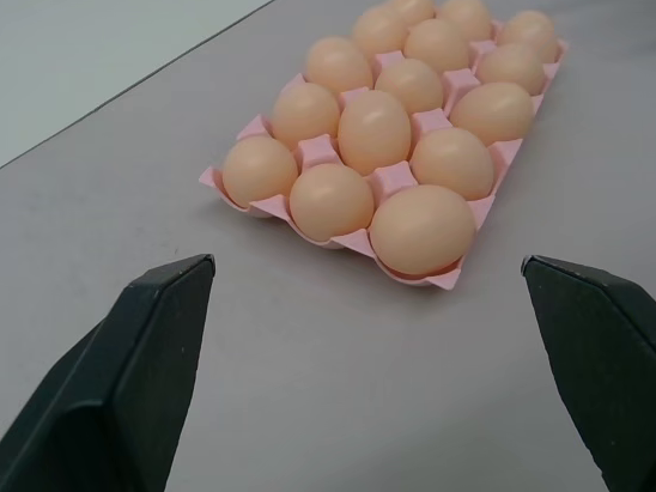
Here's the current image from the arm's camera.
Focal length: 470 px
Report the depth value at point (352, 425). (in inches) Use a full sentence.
Point (352, 425) has a depth from the camera of 7.2 inches.
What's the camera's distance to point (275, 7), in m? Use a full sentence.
In this image, the depth of point (275, 7) is roughly 0.403 metres.
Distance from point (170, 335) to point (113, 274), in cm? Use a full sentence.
A string stretched from point (113, 274) to point (170, 335) would measure 17.8 centimetres.
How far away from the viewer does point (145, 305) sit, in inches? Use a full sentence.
Point (145, 305) appears at a camera distance of 2.8 inches.
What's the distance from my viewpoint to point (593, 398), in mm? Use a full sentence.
Looking through the camera, point (593, 398) is about 80 millimetres away.
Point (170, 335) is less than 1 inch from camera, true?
no
